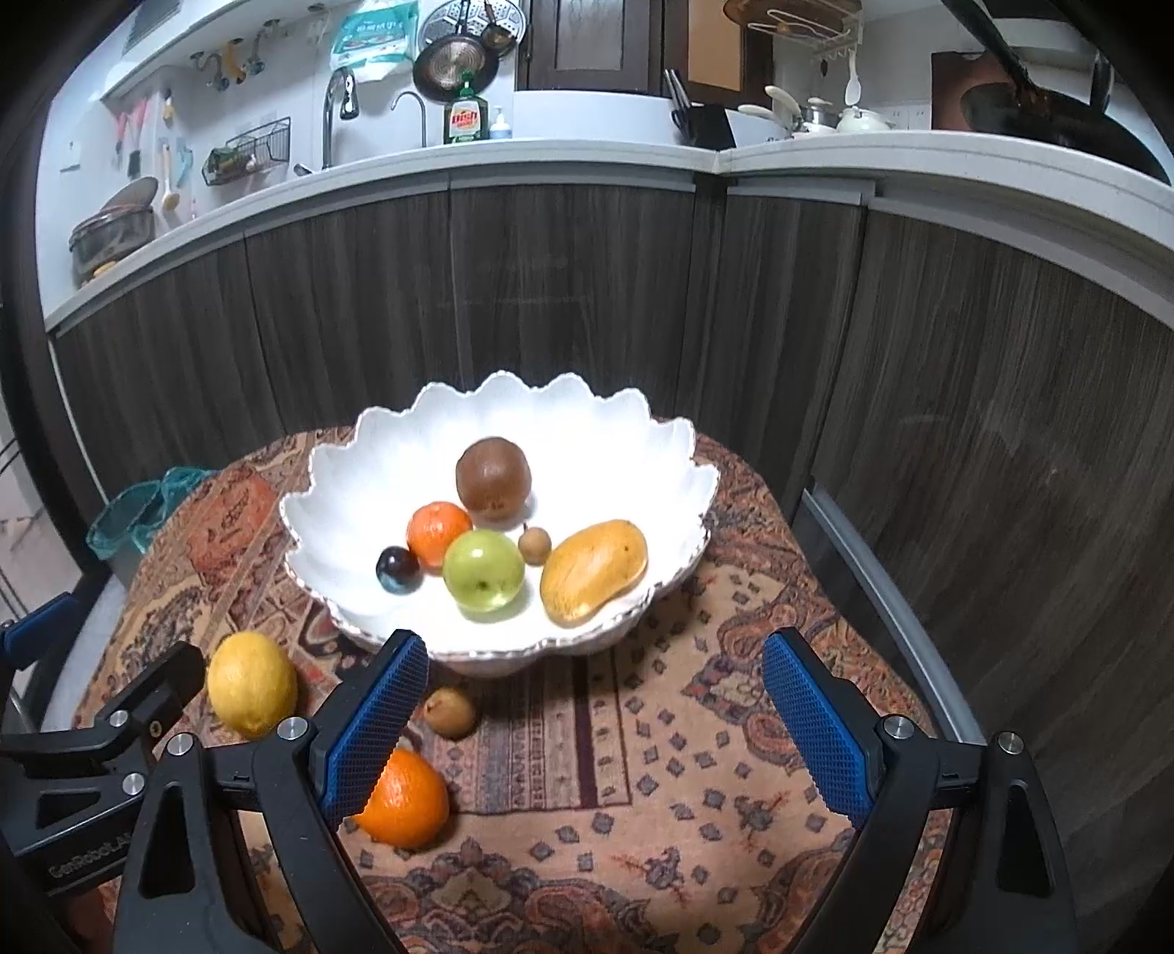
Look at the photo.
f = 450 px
If the mango were picked up and set down at the orange seen at column 405, row 813, it would have traveled across the image to the left.
In this shot, the vertical image direction of the orange seen at column 405, row 813 with respect to the kiwi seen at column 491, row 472 is down.
the on-screen vertical direction for getting the orange seen at column 405, row 813 to the mango is up
Camera depth of the white scalloped bowl seen at column 601, row 459 relative to the small brown fruit seen at column 450, row 713: farther.
